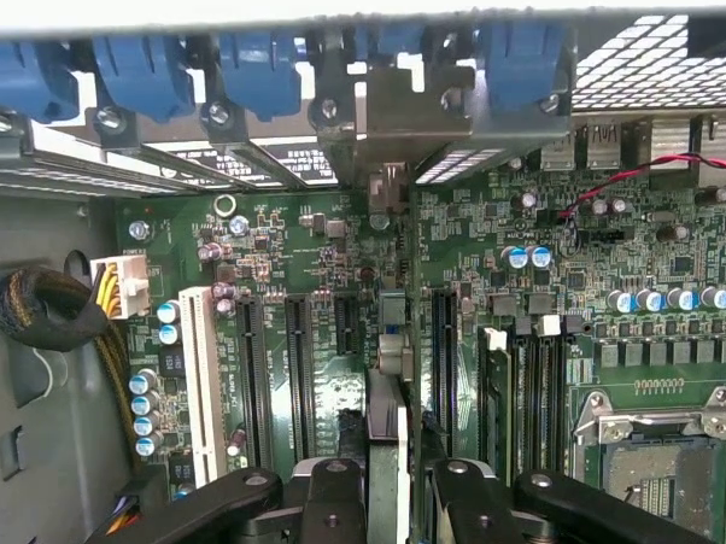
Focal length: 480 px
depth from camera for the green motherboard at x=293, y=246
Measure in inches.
7.8
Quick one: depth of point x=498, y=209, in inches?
7.8
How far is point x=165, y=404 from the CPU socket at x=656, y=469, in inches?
8.6
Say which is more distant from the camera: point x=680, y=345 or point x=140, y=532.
point x=680, y=345
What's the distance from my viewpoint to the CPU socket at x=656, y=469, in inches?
8.2
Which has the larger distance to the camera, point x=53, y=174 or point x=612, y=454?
point x=612, y=454
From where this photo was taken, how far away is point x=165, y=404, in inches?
8.0
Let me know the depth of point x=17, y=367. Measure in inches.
5.9
